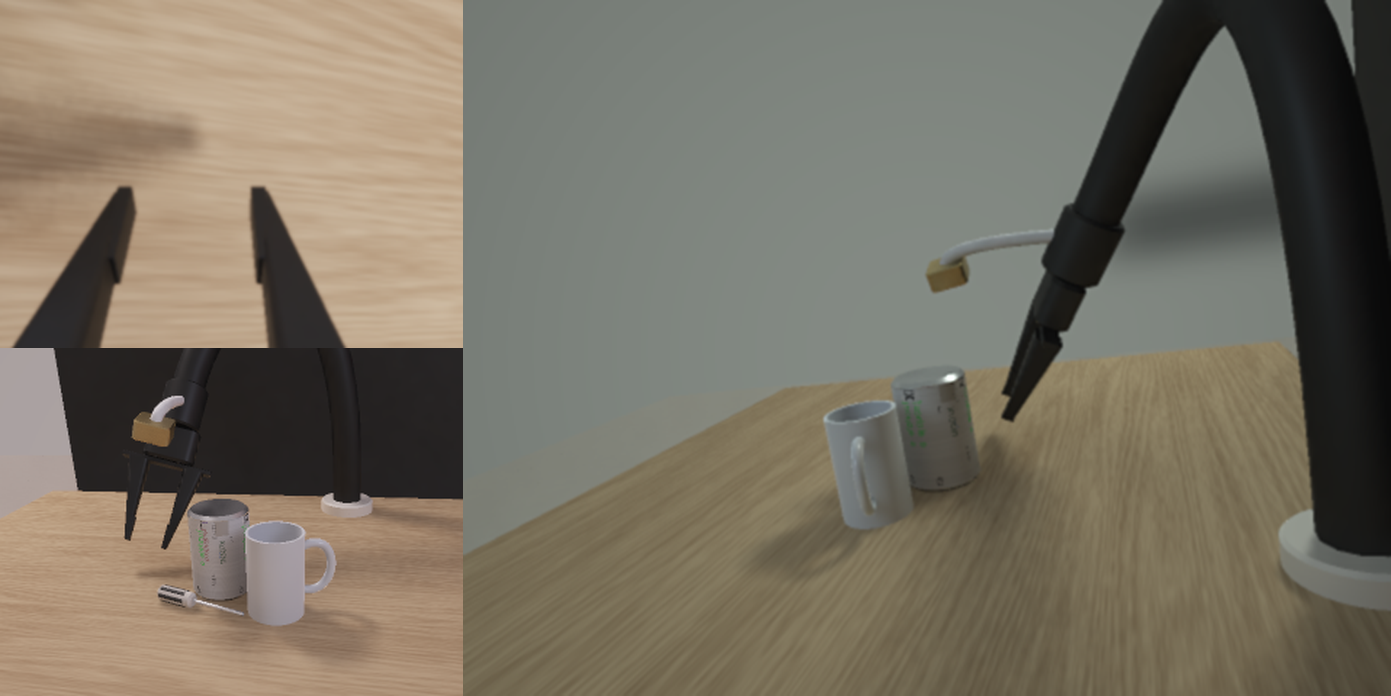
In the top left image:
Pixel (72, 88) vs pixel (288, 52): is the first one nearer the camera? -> Yes.
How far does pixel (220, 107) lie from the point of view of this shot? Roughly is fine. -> 193 millimeters.
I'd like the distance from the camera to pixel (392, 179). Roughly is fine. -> 231 millimeters.
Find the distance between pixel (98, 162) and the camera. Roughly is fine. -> 179 millimeters.
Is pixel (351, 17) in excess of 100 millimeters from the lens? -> Yes.
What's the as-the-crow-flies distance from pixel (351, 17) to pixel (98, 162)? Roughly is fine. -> 146 millimeters.
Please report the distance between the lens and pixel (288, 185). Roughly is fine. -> 211 millimeters.
